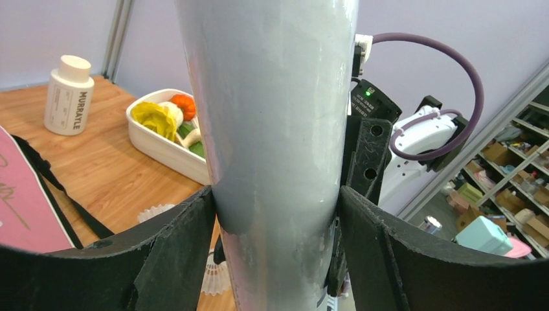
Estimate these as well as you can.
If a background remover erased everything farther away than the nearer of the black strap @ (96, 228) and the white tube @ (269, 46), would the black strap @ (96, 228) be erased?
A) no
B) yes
B)
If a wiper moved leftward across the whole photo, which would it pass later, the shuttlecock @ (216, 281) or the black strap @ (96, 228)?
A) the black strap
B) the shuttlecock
A)
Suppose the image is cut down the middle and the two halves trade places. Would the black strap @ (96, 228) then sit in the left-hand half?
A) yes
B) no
B)
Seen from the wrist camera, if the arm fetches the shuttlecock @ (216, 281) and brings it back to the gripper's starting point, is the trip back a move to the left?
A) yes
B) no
B)
